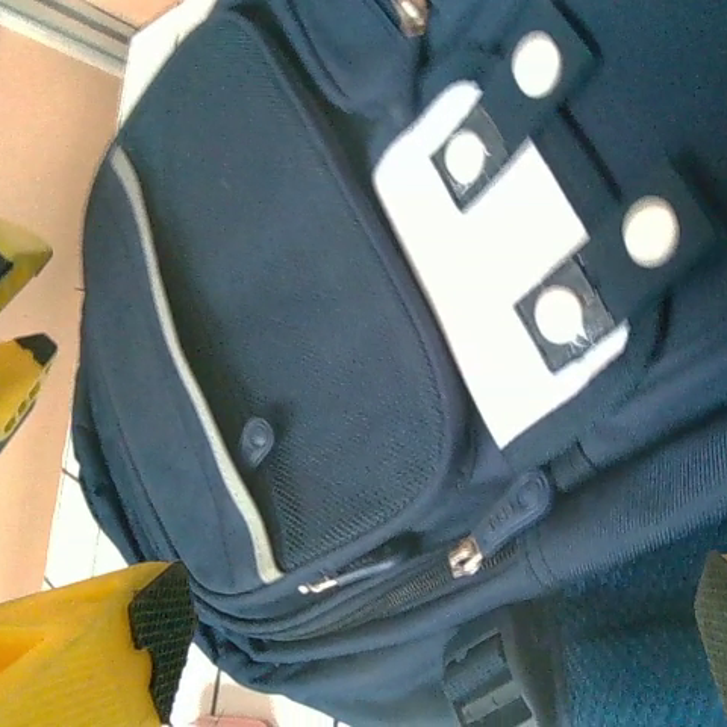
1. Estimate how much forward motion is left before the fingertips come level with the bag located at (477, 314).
3.9in
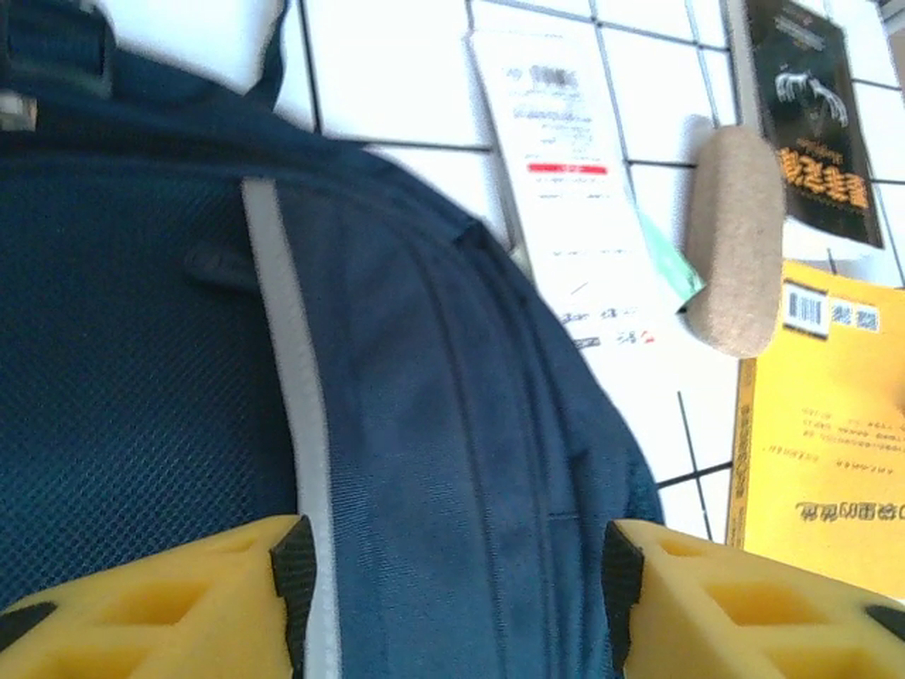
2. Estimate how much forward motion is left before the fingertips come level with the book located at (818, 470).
8.5in
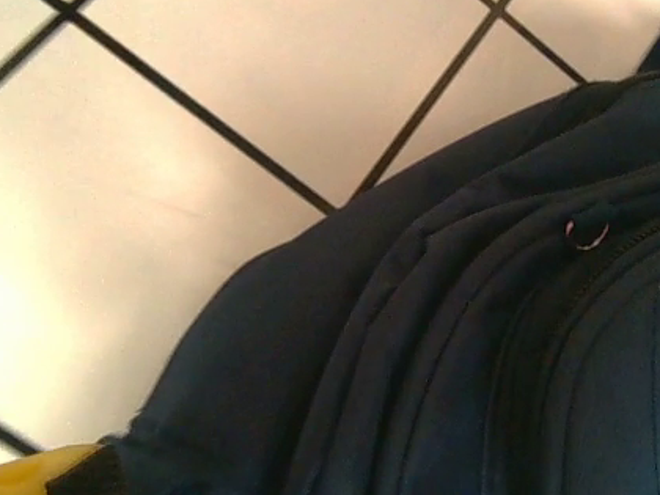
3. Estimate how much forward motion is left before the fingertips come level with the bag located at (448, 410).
1.8in
